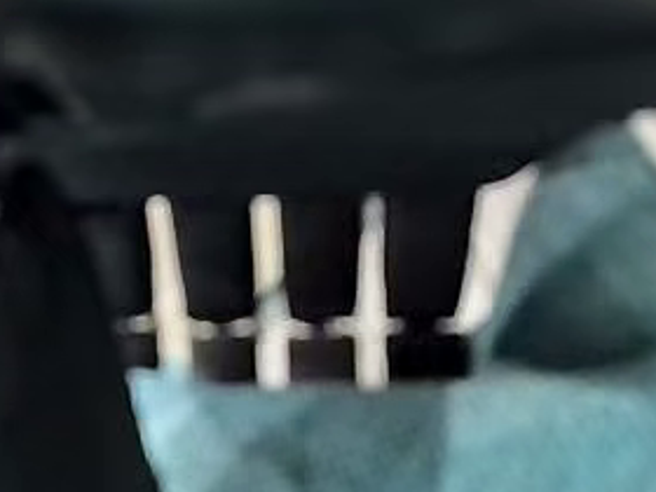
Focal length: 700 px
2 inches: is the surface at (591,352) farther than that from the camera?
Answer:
yes
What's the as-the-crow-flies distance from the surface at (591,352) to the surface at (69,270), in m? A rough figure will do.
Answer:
~0.07 metres
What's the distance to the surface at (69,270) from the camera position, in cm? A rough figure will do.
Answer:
~6 centimetres
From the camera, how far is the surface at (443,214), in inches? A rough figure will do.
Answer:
~4 inches
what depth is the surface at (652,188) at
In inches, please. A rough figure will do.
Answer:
~4 inches
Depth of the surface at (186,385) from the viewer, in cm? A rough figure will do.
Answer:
~11 centimetres
